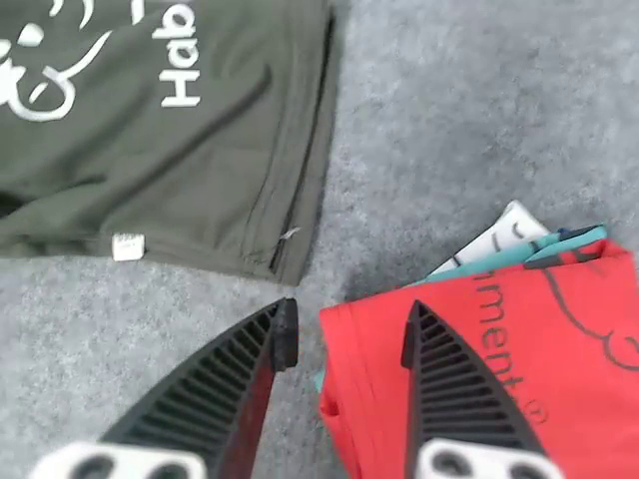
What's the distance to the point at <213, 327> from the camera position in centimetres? about 25.9 centimeters
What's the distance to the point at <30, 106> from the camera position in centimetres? about 23.4 centimeters
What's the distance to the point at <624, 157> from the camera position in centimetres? about 27.6 centimeters
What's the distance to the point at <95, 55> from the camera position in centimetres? about 23.6 centimeters
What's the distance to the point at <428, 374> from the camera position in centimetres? about 9.9 centimeters
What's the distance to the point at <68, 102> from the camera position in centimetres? about 23.6 centimeters
